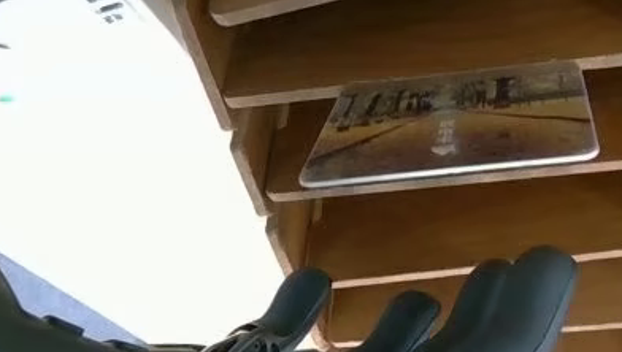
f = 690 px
(1) Need to know the nearer one: the spot at pixel 522,88 or the spot at pixel 546,241.
Solution: The spot at pixel 522,88.
(2) How far does the spot at pixel 276,5 lie from the point of view of this shot? Measure in mm.
Solution: 148 millimetres.
(3) Do you think the spot at pixel 297,51 or the spot at pixel 492,92 is closer to the camera?
Solution: The spot at pixel 492,92.
(4) Depth to the spot at pixel 546,13, please. Measure in mm.
Solution: 144 millimetres.
(5) Depth estimate for the spot at pixel 413,216, please. Measure in mm.
Solution: 185 millimetres.
(6) How far is it from the spot at pixel 546,241 over to the spot at pixel 276,5? Measure in mm.
Solution: 85 millimetres.
